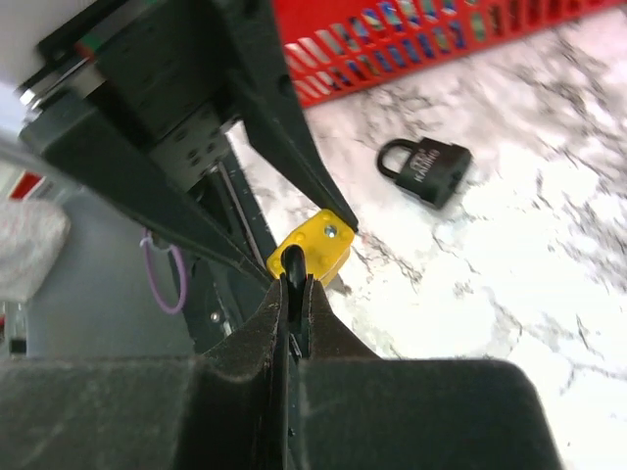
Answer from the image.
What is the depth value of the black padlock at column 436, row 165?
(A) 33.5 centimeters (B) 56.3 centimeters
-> A
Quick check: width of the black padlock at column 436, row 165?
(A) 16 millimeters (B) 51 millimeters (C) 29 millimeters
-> B
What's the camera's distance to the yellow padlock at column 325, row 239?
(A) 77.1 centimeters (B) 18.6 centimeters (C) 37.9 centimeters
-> B
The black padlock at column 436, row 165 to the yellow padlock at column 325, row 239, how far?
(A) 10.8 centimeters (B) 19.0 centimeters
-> B
